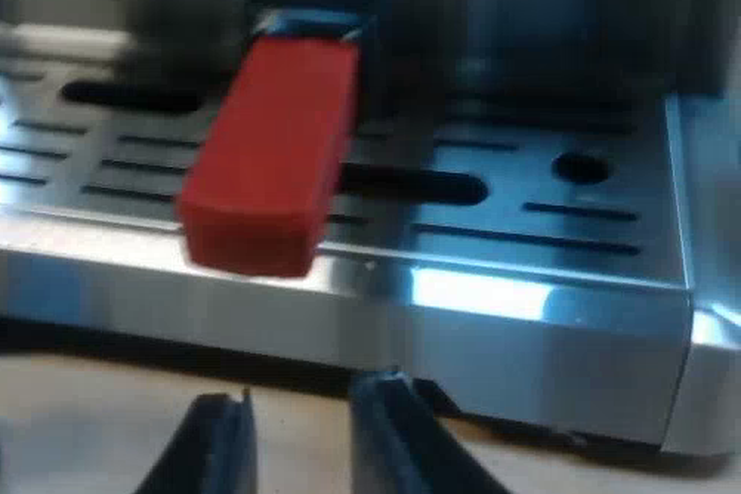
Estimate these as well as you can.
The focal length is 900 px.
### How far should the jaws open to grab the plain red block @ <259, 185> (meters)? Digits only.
0.022

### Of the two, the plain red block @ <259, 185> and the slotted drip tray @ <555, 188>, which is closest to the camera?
plain red block

